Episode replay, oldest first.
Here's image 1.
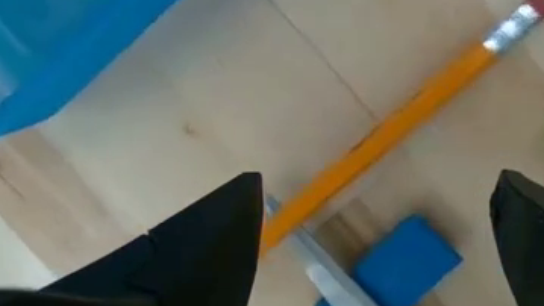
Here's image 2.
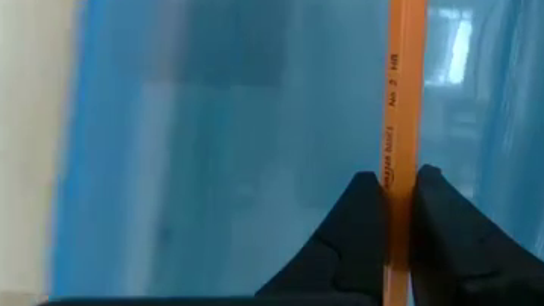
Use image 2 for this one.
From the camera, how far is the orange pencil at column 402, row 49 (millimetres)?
Roughly 84 mm
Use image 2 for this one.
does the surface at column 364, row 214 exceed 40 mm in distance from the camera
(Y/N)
Y
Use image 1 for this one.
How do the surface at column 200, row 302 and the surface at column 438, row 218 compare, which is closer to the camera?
The surface at column 200, row 302
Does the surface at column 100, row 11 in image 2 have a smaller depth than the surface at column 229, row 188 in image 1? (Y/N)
N
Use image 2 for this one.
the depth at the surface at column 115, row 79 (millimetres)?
Roughly 155 mm
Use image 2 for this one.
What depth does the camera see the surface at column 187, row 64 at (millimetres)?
Roughly 152 mm
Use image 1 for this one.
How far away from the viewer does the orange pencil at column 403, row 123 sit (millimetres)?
Roughly 134 mm
